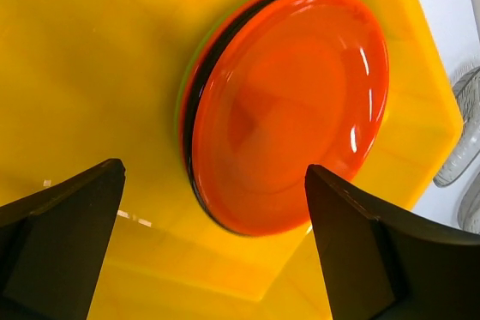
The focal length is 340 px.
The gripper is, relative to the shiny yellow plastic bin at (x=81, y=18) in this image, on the right.
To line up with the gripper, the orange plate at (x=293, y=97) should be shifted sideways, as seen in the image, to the left.
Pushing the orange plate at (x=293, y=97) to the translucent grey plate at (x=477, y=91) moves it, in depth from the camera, farther
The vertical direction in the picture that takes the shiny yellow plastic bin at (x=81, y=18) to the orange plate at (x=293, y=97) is down.
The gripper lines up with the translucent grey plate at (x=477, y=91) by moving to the right.
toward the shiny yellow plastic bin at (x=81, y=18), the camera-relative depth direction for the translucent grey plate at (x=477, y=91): closer
